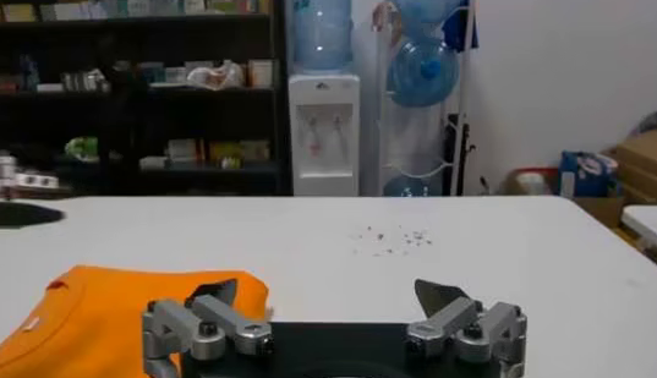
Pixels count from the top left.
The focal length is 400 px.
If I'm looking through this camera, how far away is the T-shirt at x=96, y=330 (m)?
Around 0.40 metres.
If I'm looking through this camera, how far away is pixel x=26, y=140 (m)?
Around 2.06 metres.
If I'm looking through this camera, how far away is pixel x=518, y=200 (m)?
Around 0.71 metres.
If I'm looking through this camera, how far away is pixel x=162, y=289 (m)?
Around 0.46 metres.
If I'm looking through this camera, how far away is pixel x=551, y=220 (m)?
Around 0.64 metres.
